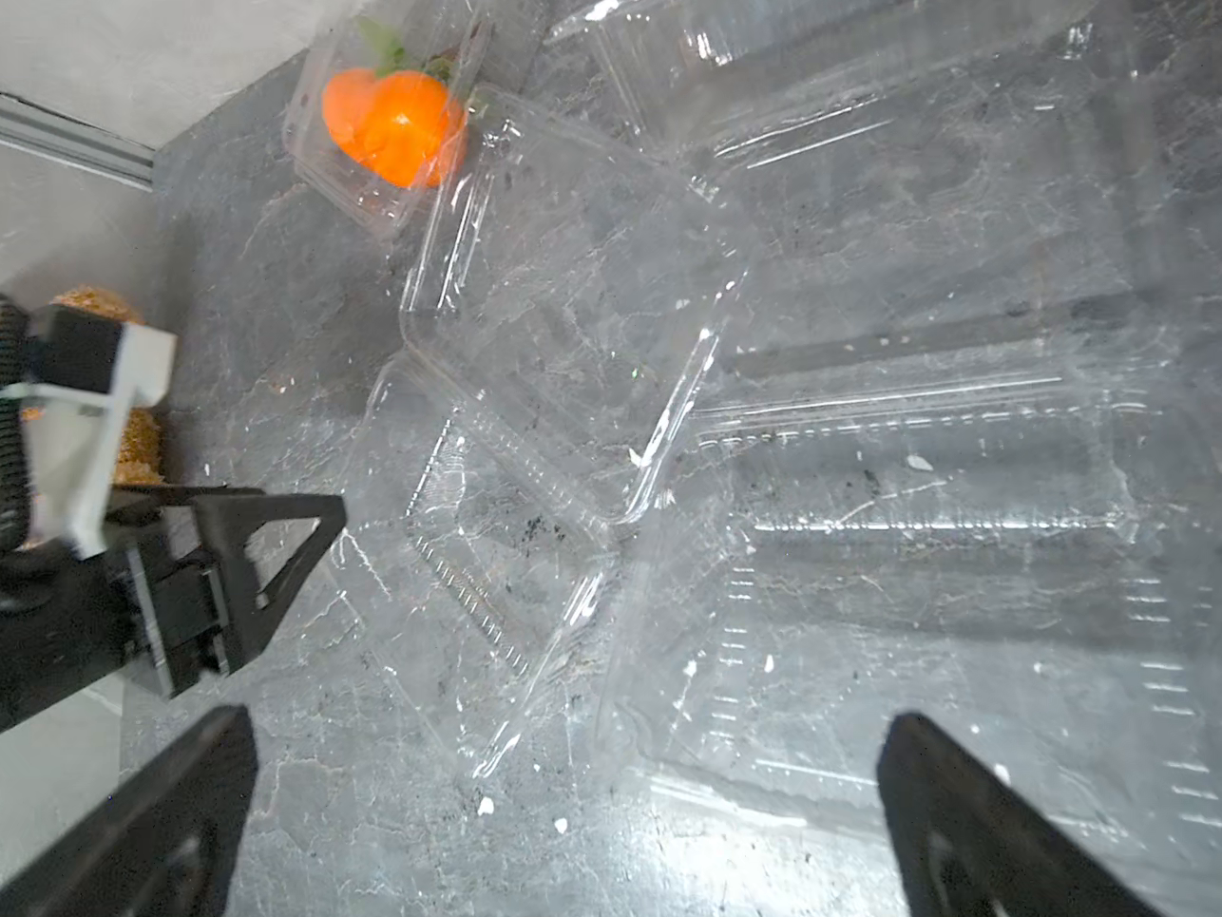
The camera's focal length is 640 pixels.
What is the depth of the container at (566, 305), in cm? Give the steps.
True size ~ 16.3 cm
Edge pixels: (502, 432), (633, 150)
Apparent size = sqrt((633 - 502)**2 + (432 - 150)**2) = 311 px
Depth = focal length * true size / apparent size = 640 * 16.3 / 311 = 33.5 cm
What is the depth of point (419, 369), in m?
0.42
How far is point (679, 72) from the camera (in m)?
0.33
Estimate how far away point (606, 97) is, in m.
0.35
